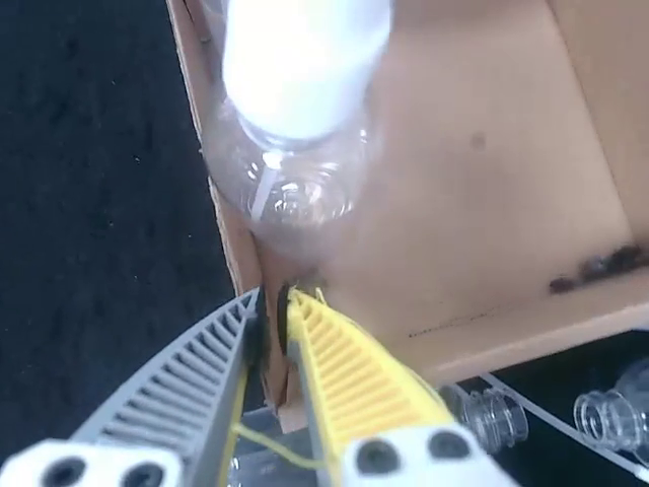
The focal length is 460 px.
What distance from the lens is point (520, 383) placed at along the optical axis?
180 millimetres

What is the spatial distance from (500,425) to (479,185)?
94mm

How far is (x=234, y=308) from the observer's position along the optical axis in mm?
120

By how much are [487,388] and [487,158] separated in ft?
0.306

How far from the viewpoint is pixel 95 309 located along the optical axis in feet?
0.624

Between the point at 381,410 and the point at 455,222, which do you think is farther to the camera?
the point at 455,222

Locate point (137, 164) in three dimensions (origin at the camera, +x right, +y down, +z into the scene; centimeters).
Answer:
(-7.5, -3.1, 19.9)

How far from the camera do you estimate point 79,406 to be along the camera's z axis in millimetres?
183

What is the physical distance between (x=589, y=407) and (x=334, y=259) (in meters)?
0.114

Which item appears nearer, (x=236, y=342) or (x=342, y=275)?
(x=236, y=342)

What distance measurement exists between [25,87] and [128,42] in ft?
0.162

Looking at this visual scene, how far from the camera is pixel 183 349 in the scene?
4.05 inches

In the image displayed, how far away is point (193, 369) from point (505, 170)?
0.511 feet

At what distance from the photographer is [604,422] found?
0.575 feet

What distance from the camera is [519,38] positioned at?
0.672 ft

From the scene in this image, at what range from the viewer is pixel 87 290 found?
19.2 cm

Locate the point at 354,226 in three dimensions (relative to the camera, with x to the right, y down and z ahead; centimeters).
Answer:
(1.8, -0.4, 19.1)

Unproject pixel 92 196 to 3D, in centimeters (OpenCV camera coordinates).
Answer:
(-9.3, -1.7, 19.8)

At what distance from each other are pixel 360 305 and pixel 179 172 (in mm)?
95

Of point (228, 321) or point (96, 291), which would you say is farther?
point (96, 291)

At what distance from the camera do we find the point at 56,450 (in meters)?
0.072
